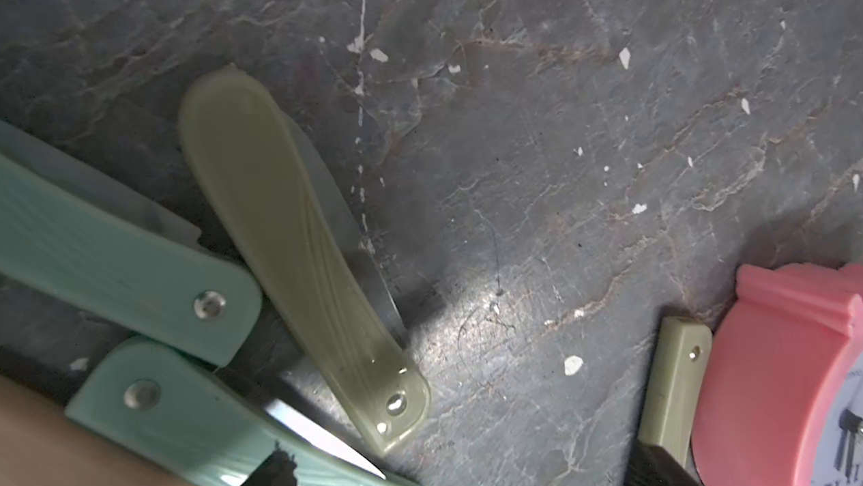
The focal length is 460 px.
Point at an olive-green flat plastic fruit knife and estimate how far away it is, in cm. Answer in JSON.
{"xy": [301, 255], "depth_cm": 11.0}
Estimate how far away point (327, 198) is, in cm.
11.7
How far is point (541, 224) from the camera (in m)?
0.14
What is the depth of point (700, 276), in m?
0.17
